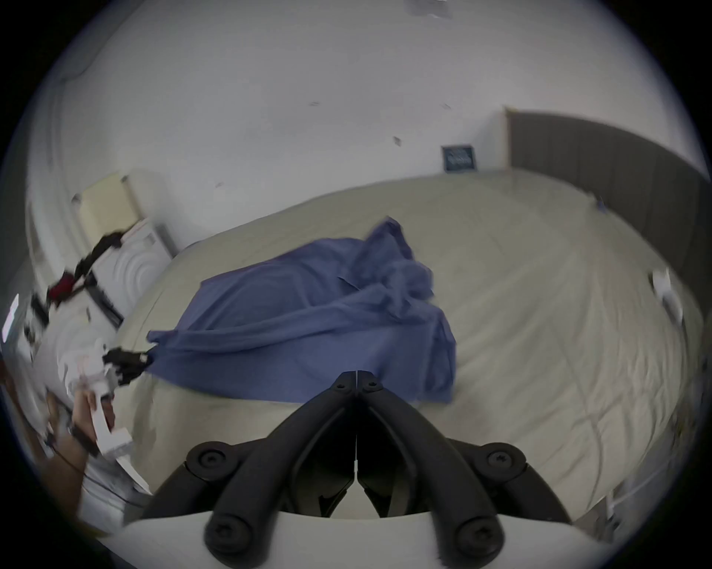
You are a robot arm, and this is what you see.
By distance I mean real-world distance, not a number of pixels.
Estimate the distance that separates the spot at pixel <530, 216> and the spot at pixel <357, 177>. Roughly is fine. Spell it out.
Answer:
eighty-one centimetres
What's the z-distance of the spot at pixel <457, 437> from the camera? Roughly is fine. Spell it out.
Answer:
fifteen centimetres
Compute the depth of the spot at pixel <357, 177> in camera coordinates. Roughly is fine. Spell it out.
Answer:
ninety-six centimetres
Depth reading at the spot at pixel <475, 167>? Roughly is fine. Spell it out.
Answer:
eighty-eight centimetres
I want to know how far the spot at pixel <530, 216> is from the camera. Roughly is fine. Spell it out.
Answer:
thirty-six centimetres
